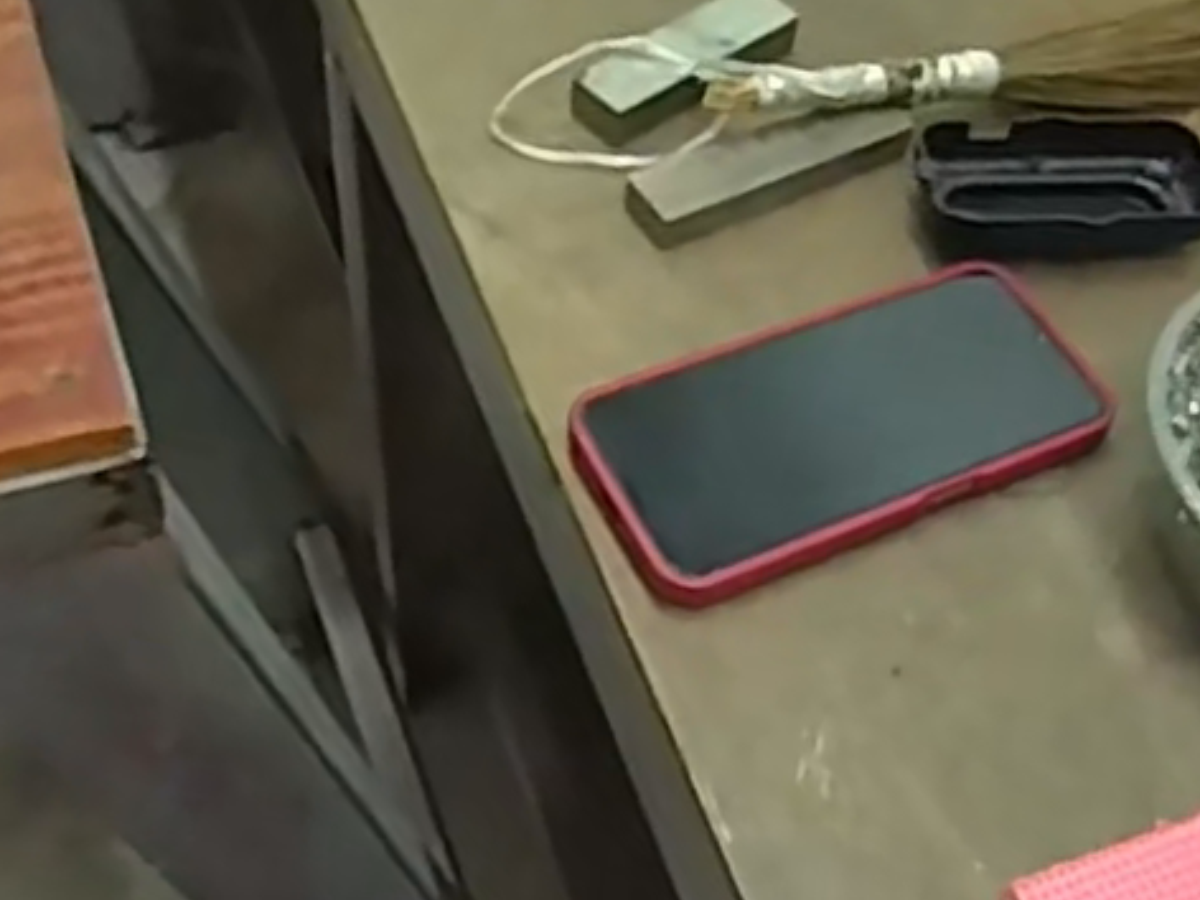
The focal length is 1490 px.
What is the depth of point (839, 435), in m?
0.465
